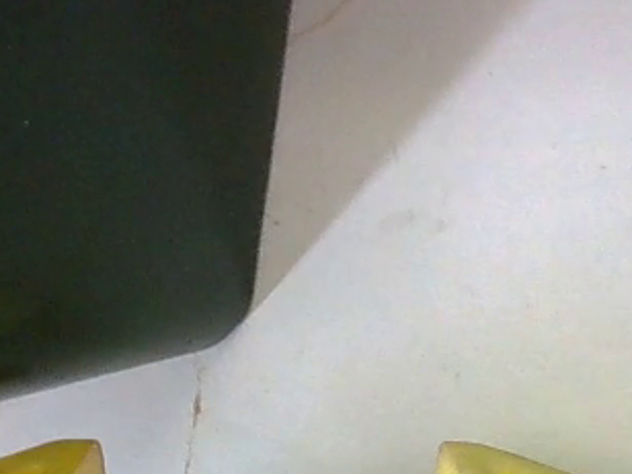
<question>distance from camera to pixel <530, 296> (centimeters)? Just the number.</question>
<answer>10.2</answer>
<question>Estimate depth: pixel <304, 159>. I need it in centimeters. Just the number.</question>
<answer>11.5</answer>
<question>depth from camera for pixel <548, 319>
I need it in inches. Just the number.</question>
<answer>4.0</answer>
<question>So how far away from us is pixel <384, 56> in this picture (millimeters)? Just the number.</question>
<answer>110</answer>
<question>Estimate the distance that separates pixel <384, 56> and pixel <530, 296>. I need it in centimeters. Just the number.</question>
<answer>3.7</answer>
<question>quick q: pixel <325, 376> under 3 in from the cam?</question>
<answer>No.</answer>
